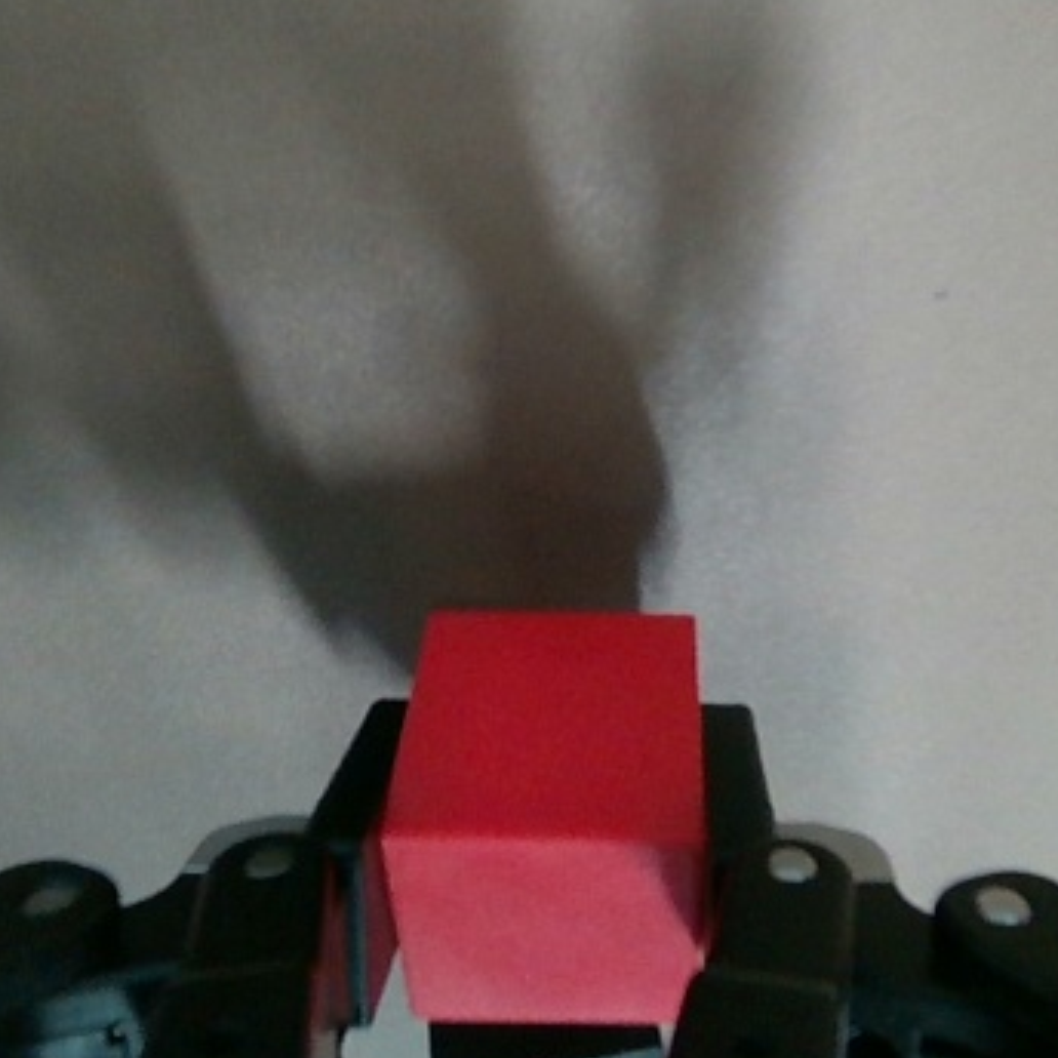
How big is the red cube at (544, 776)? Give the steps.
Actual span ≈ 4.6 cm
Edge pixels: (544, 613), (544, 1022)
Span in pixels = 1022 − 613 = 409 px
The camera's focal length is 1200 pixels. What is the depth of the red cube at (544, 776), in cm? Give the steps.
Depth = focal length × actual span / span in pixels = 1200 × 4.6 / 409 = 13.5 cm
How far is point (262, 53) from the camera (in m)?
0.13
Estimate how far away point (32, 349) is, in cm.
14.1
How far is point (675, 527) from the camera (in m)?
0.17
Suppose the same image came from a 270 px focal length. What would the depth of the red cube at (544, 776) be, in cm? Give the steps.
Depth = focal length × actual span / span in pixels = 270 × 4.6 / 409 = 3.0 cm
